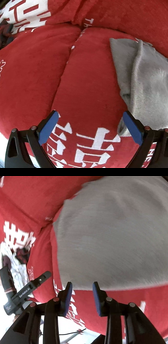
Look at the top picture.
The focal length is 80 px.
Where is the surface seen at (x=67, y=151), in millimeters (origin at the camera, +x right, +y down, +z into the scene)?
(-44, 156, 134)

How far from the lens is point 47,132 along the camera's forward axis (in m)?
0.074

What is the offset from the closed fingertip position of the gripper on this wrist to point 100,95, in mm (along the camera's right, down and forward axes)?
(24, -16, 33)

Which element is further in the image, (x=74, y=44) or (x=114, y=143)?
(x=74, y=44)

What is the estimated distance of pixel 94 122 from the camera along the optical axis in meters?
0.146

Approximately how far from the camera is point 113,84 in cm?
16.4

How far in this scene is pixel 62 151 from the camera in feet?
0.443

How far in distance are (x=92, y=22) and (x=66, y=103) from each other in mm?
277

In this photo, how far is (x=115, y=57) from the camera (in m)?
0.172

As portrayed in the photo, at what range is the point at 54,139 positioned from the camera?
0.148m

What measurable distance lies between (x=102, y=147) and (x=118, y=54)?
0.729 feet

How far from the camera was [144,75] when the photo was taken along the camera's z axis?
155 millimetres

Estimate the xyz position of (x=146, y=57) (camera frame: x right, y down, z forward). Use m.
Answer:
(0.186, -0.084, 0.178)

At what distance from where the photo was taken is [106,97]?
15.8cm

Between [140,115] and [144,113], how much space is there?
14 mm

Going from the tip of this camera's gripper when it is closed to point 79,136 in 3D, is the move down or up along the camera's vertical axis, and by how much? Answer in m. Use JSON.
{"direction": "down", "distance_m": 0.067}

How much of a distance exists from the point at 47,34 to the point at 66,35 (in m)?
0.067

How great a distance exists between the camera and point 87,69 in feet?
0.609

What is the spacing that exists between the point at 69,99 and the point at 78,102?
0.022 metres

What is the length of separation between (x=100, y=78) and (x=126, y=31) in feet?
0.711

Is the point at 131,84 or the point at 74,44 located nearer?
the point at 131,84

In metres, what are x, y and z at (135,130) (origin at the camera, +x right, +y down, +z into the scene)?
(0.055, 0.051, 0.062)

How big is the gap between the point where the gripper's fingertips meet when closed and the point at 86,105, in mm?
31

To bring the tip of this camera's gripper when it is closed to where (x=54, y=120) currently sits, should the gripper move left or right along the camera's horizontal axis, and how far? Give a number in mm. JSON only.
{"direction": "left", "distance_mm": 51}

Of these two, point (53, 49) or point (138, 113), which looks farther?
point (53, 49)
